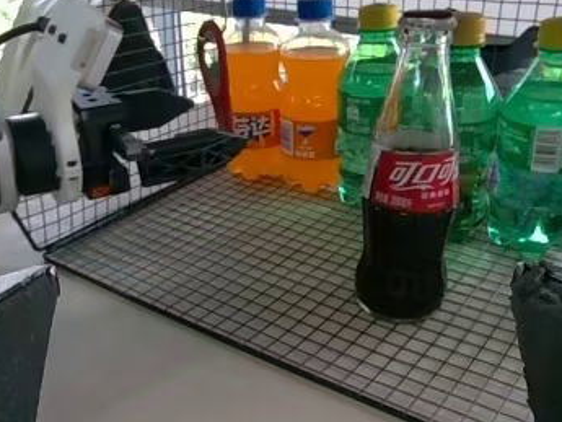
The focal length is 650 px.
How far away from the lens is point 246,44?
546 millimetres

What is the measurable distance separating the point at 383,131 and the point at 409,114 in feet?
0.06

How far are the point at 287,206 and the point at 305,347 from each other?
0.18 meters

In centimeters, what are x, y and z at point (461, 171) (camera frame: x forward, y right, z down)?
(44.2, 12.0, -2.6)

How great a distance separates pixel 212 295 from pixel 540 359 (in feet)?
1.09

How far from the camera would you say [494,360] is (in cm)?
35.6

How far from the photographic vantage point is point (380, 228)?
367 mm

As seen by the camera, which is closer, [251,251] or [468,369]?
[468,369]

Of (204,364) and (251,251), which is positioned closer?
(204,364)

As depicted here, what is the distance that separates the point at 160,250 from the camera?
46.8 cm

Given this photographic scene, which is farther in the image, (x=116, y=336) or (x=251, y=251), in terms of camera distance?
(x=251, y=251)

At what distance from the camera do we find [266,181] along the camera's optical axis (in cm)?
56.4

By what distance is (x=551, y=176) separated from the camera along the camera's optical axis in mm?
413

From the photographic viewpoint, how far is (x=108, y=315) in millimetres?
396

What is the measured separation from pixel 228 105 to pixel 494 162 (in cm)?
18.0

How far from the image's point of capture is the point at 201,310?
15.64 inches

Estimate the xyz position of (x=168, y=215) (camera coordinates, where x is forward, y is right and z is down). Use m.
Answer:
(0.519, -0.092, 0.004)

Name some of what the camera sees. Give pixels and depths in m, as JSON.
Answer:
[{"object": "bottle", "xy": [406, 204], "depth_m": 0.355}]
